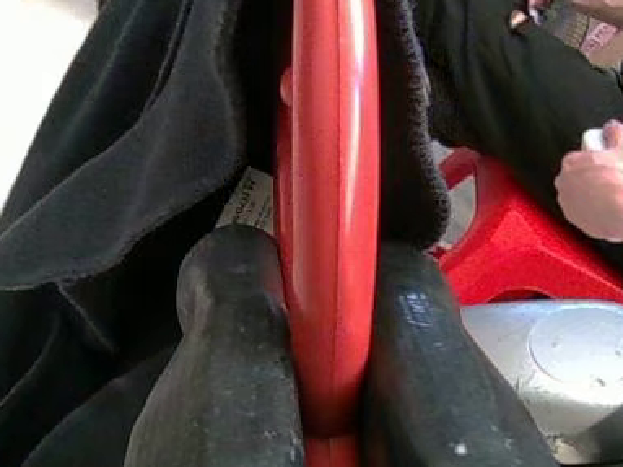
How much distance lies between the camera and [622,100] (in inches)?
34.38

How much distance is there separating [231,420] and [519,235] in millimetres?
844

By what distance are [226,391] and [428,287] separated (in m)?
0.03

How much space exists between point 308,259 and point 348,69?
19 mm

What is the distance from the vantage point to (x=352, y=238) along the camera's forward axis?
6.6 centimetres

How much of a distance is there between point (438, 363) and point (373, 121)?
0.03m

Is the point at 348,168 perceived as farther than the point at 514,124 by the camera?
No

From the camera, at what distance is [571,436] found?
336 mm

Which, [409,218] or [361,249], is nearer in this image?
[361,249]

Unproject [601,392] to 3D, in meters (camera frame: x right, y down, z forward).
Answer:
(0.138, 0.076, 0.328)

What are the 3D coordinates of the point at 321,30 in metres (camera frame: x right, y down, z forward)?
(0.001, -0.021, 0.067)

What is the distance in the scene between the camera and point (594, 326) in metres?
0.35

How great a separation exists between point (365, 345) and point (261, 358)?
1.1cm

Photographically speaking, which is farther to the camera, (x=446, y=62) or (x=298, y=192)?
(x=446, y=62)

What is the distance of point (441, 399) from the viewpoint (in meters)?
0.06

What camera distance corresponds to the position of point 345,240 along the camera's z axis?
0.217ft

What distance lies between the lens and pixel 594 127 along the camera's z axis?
0.85 m

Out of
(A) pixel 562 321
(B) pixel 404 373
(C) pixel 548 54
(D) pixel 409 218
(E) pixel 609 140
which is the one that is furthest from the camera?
(C) pixel 548 54

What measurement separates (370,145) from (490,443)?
0.098 ft

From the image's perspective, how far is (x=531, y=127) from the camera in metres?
0.87

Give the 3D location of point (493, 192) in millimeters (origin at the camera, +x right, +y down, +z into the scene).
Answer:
(243, -54, 910)

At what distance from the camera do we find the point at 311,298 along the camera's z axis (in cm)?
6.7

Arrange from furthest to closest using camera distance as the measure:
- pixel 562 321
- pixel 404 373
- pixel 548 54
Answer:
pixel 548 54, pixel 562 321, pixel 404 373
